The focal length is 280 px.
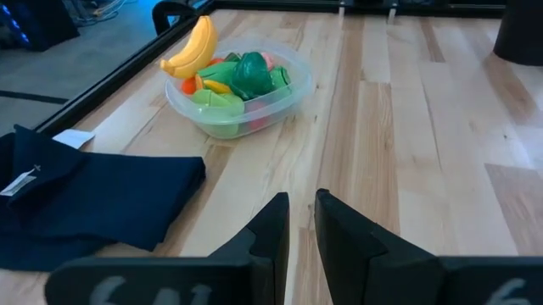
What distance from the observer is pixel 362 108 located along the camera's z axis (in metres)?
0.36

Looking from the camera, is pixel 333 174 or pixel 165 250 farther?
pixel 333 174

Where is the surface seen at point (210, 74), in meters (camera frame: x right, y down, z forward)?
(-0.077, -0.099, 0.333)

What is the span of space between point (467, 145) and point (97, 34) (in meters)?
3.56

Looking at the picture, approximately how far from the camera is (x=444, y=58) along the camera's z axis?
1.475ft

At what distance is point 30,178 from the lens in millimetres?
260

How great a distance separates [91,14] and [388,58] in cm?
389.1

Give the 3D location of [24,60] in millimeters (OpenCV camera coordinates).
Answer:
(-2302, -876, 2508)

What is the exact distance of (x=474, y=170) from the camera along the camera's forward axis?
0.906 feet

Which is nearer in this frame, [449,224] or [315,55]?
[449,224]

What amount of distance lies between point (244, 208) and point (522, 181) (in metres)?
0.27

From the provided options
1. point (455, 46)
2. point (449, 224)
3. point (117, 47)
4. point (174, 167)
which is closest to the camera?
point (449, 224)

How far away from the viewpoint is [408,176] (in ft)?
0.90

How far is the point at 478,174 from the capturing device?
0.27 m

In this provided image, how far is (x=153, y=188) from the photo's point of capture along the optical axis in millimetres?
254

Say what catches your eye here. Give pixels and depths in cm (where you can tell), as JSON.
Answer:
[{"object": "yellow banana", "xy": [194, 49], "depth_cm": 34.3}, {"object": "clear round tupperware", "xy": [254, 114]}]

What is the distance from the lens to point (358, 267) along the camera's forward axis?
0.207 ft

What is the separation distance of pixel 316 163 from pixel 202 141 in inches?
5.41
